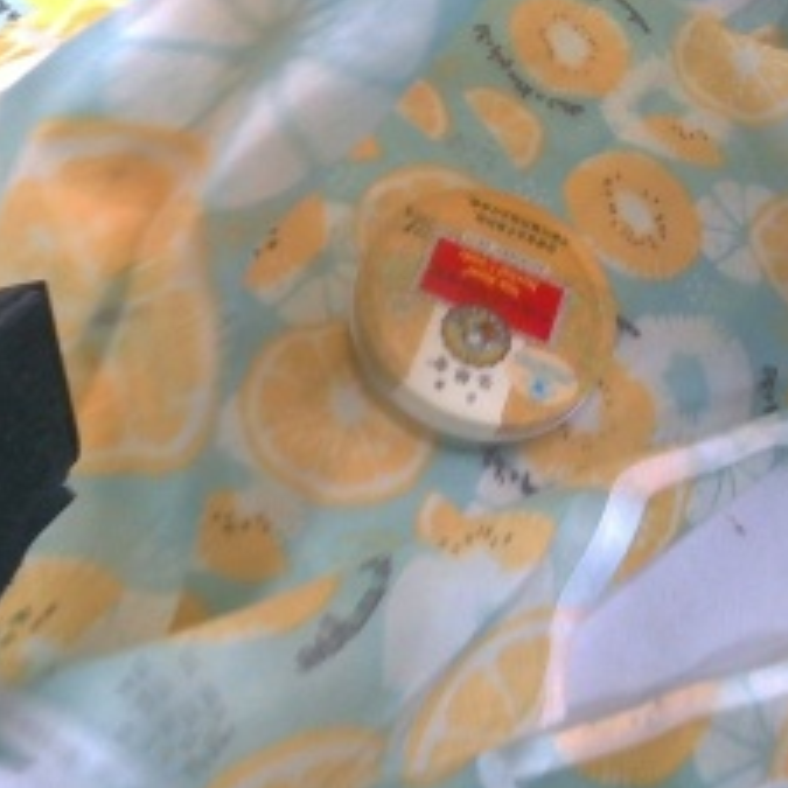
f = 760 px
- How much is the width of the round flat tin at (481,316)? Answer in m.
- 0.070 meters
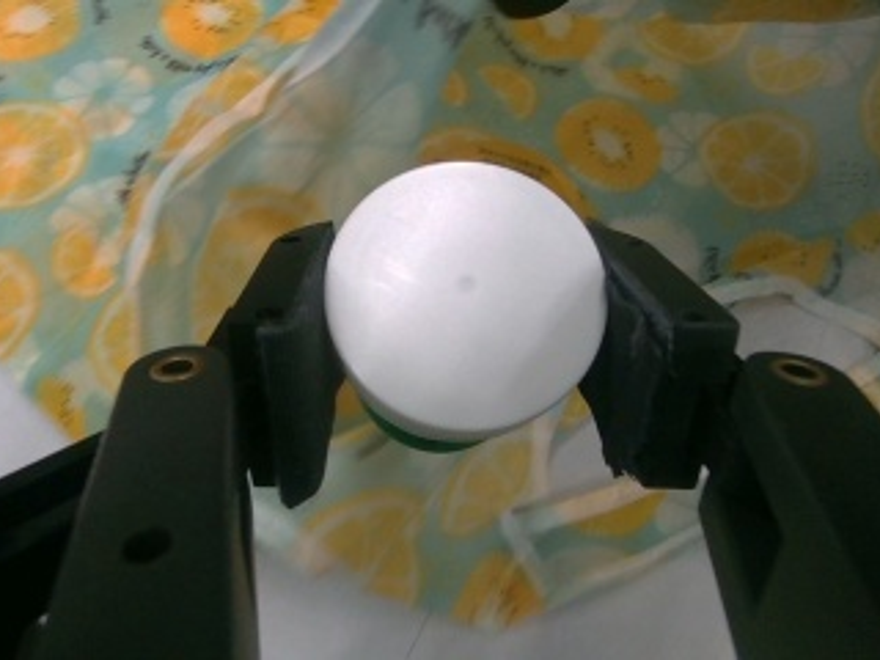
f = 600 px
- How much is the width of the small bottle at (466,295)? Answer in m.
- 0.038 meters
